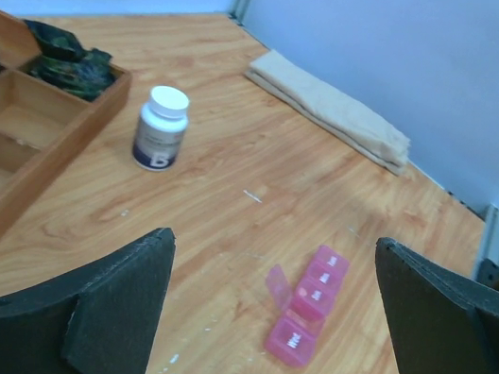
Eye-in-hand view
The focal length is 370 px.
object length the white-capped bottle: 0.093 metres.
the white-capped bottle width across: 0.048 metres.
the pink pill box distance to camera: 0.364 metres.
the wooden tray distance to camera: 0.381 metres.
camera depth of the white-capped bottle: 0.377 metres.
